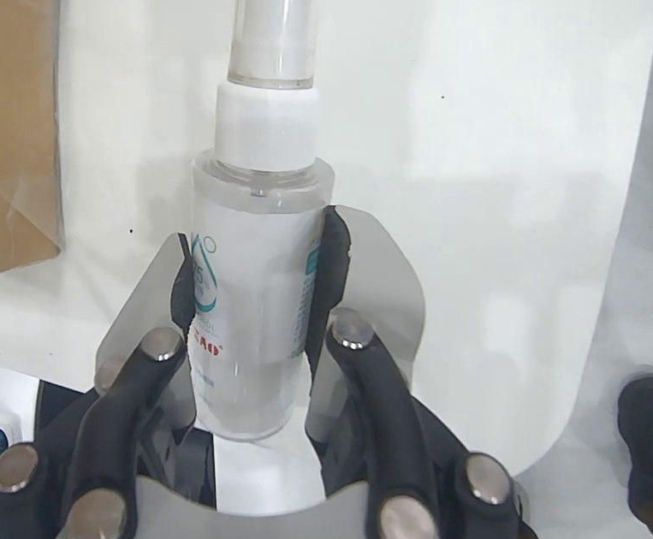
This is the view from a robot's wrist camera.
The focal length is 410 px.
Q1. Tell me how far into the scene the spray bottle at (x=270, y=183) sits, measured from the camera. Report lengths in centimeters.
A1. 9.6

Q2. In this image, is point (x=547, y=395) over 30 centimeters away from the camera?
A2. No

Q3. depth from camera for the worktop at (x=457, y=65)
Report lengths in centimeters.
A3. 13.8

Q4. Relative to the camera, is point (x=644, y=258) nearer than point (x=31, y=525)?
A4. No

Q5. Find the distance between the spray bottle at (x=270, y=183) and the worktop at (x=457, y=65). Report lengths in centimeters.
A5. 8.4

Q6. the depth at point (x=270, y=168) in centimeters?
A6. 9.5

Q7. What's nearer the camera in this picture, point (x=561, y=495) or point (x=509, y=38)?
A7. point (x=509, y=38)

